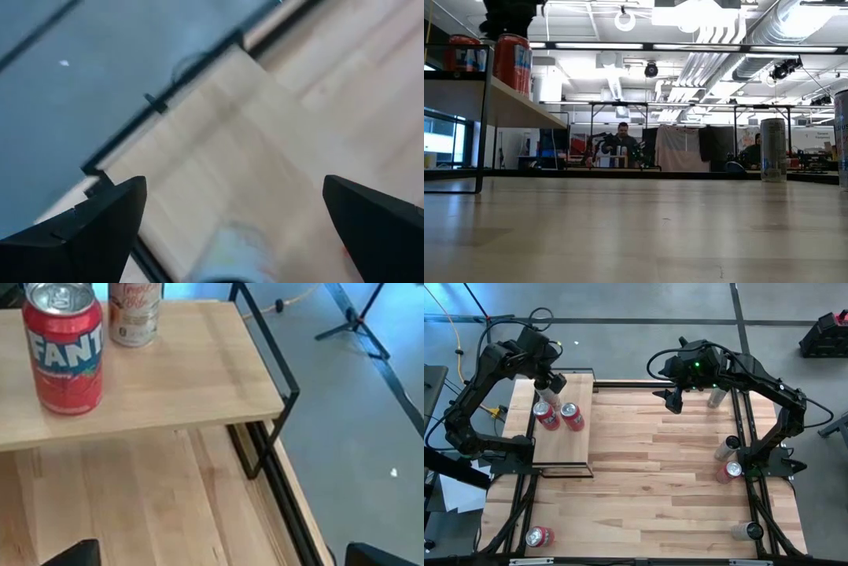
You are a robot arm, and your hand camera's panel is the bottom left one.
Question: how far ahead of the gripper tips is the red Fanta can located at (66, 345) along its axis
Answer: about 10.8in

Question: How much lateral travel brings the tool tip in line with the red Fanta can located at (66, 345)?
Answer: left by 4.6in

